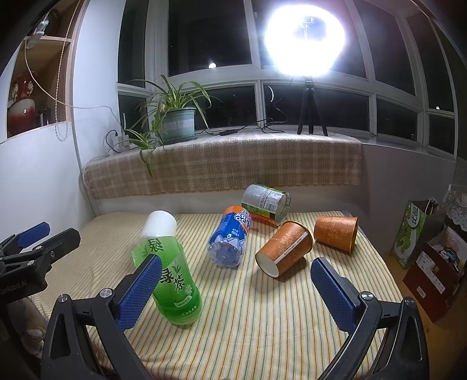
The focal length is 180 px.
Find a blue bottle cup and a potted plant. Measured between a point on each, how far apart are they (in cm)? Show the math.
Blue bottle cup: at (230, 240), depth ≈ 29.3 cm
Potted plant: at (178, 126), depth ≈ 54.9 cm
Difference in the image plane ≈ 36.6 cm
Depth difference = 54.9 - 29.3 = 25.6 cm
Total distance = √(difference in the image plane² + depth difference²) = √(36.6² + 25.6²) = 44.7 cm
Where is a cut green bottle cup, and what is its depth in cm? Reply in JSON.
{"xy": [172, 278], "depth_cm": 17.0}
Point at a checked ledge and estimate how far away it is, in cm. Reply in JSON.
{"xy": [221, 167], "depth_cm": 46.6}
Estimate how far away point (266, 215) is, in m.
0.404
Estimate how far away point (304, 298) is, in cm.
23.1
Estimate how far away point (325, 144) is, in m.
0.417
